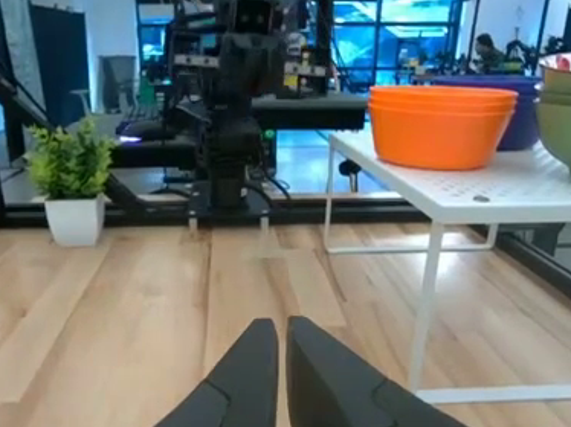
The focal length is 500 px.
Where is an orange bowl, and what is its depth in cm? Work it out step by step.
Position in the image: (425, 141)
Endpoints: (374, 137), (497, 140)
Apparent span = √((497 − 374)² + (140 − 137)²) = 123 px
Actual span ≈ 9.6 cm
Depth = focal length × actual span ÷ apparent span = 500 × 9.6 ÷ 123 = 39.0 cm
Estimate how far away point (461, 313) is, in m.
0.495
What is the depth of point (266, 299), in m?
0.524
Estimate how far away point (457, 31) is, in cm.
419.6
